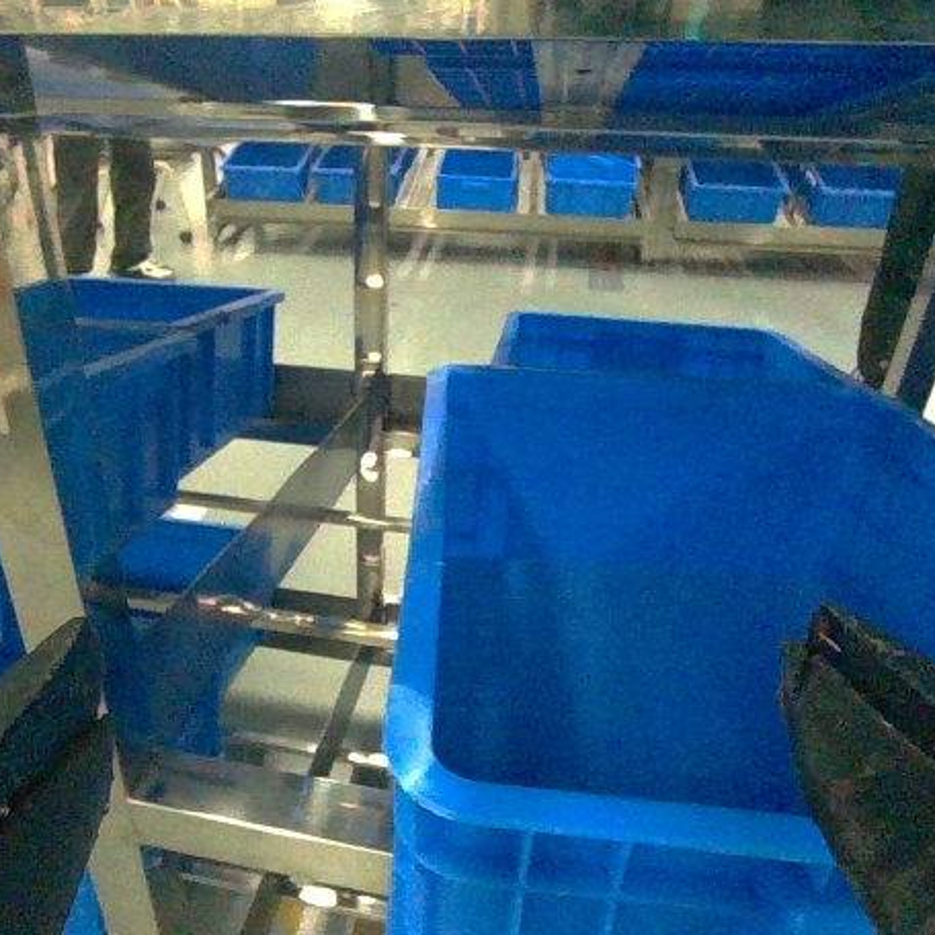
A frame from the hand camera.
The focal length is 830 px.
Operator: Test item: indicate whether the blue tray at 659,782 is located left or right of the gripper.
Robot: right
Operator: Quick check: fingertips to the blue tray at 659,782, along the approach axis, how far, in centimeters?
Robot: 23.3cm
